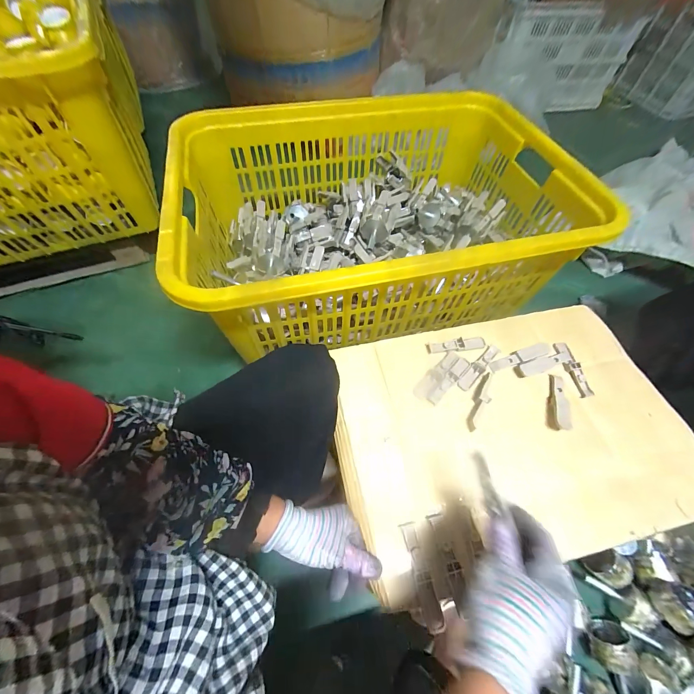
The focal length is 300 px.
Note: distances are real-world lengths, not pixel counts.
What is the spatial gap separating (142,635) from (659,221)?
157.9cm

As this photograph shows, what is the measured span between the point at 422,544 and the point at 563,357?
365mm

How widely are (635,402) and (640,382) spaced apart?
4.0 centimetres

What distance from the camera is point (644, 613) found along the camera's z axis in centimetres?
51.9

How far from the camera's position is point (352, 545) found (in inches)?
13.63

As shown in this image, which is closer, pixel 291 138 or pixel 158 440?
pixel 158 440

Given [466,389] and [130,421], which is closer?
[130,421]

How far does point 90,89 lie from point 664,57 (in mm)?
2477

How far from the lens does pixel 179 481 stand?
0.292 meters

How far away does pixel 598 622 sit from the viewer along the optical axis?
0.536 metres

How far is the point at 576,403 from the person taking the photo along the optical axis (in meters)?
0.464

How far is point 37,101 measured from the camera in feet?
1.812

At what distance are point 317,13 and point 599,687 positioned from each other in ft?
5.226

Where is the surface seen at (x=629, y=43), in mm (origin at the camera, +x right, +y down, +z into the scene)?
(1281, -1376, 1376)

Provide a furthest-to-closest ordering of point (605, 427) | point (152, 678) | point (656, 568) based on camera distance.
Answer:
point (656, 568) → point (605, 427) → point (152, 678)

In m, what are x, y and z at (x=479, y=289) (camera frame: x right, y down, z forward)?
(0.271, -0.117, 0.623)

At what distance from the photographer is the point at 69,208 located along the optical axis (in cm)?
70.8

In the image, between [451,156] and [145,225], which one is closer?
[145,225]

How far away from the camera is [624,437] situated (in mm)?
444

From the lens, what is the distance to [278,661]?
51.3 cm

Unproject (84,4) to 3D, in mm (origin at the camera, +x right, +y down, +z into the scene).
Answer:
(-553, -722, 640)

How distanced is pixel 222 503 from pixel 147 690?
131mm

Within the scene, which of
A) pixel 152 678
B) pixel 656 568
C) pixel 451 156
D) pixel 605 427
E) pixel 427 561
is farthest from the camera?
pixel 451 156
